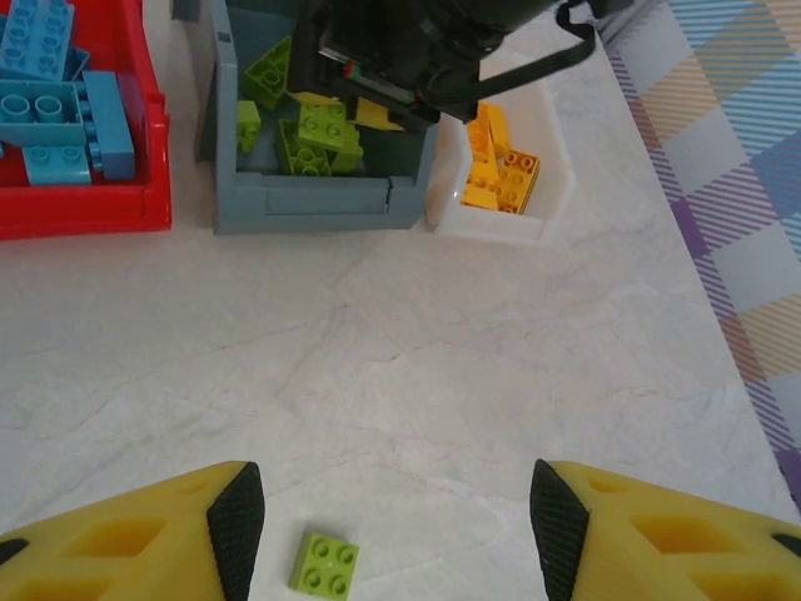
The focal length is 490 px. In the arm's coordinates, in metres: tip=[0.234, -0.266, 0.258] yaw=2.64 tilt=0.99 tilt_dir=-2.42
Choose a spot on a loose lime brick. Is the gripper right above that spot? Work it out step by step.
Loose lime brick: at (326, 564)
Spot straight below the gripper: (207, 523)
Offset right in the picture ~ 0.067 m
Offset up in the picture ~ -0.023 m
Picture right, in the arm's axes = (cos(yaw), sin(yaw)) = (cos(2.64), sin(2.64)) = (-0.877, 0.481)
Picture up, in the arm's axes = (-sin(yaw), cos(yaw)) = (-0.481, -0.877)
Move = offset right * picture right + offset up * picture up = 0.067 * (-0.877, 0.481) + (-0.023) * (-0.481, -0.877) = (-0.048, 0.052) m
Target = tip + move = (0.234, -0.266) + (-0.048, 0.052) = (0.186, -0.214) m
Distance to move = sqrt((-0.048)**2 + 0.052**2) = 0.071 m
Lined up (within 0.02 m)? 0.071 >= 0.02, so no
